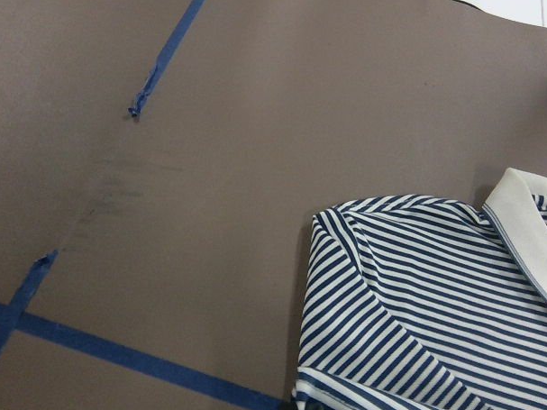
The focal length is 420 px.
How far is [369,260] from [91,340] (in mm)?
172

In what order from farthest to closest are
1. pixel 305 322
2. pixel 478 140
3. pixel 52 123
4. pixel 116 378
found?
1. pixel 478 140
2. pixel 52 123
3. pixel 305 322
4. pixel 116 378

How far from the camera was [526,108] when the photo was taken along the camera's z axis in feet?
1.214

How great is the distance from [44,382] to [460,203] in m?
0.283

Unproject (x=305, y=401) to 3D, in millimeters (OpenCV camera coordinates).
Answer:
(17, 102, 218)

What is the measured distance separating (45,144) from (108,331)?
0.135 m

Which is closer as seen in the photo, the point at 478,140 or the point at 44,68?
the point at 44,68

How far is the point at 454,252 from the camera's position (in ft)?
0.953

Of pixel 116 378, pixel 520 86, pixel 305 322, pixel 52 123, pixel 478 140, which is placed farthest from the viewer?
pixel 520 86

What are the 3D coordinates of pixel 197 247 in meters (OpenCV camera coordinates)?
(-0.048, 0.027, 0.266)

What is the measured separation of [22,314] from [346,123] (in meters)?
0.254

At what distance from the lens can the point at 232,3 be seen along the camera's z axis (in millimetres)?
371

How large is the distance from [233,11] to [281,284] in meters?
0.245

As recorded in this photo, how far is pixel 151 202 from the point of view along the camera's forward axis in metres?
0.275

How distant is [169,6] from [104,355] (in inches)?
11.13

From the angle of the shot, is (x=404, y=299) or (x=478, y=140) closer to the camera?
(x=404, y=299)

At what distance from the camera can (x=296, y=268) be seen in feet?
0.888

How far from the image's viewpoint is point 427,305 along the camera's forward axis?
26.7cm

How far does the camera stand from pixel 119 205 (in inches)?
10.64

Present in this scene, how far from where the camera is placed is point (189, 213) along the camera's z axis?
0.276 meters

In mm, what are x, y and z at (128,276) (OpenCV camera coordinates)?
(-87, 43, 252)

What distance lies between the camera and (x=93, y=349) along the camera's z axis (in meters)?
0.230

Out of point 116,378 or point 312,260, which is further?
point 312,260
